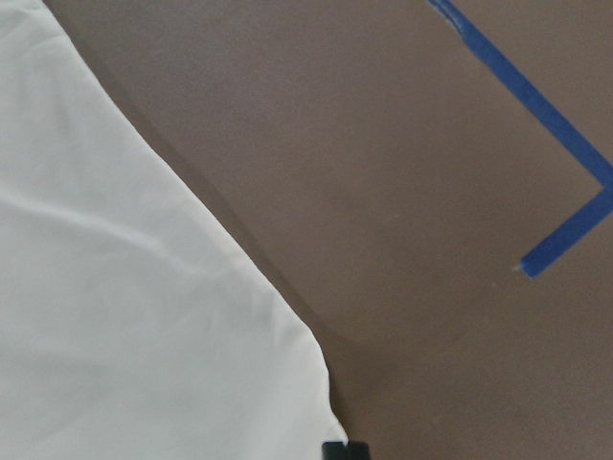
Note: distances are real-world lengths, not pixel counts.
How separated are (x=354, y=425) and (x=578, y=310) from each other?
0.366ft

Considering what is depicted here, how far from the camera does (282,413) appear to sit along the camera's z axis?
0.640ft

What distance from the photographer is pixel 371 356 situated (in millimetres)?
199

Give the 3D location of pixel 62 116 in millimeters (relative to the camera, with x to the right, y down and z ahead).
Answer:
(-127, -58, 229)

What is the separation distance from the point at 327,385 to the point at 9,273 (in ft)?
0.541

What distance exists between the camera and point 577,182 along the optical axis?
205 millimetres

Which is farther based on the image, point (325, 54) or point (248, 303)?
point (325, 54)

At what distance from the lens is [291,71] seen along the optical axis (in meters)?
0.225

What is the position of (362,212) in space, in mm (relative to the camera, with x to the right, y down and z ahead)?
(26, -8, 210)

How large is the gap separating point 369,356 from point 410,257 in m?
0.049

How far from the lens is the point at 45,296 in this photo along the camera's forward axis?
0.704 ft

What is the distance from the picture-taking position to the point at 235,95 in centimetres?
22.5

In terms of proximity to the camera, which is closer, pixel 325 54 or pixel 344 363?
pixel 344 363

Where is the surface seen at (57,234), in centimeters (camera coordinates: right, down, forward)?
(-12.4, 0.3, 21.9)

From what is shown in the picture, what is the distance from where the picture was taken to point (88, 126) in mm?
226

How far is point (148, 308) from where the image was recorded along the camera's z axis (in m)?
0.209

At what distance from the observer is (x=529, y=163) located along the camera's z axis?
20.8 centimetres

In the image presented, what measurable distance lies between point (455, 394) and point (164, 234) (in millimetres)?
152

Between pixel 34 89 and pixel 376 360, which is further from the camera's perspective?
pixel 34 89

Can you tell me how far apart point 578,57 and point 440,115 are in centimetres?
7.3
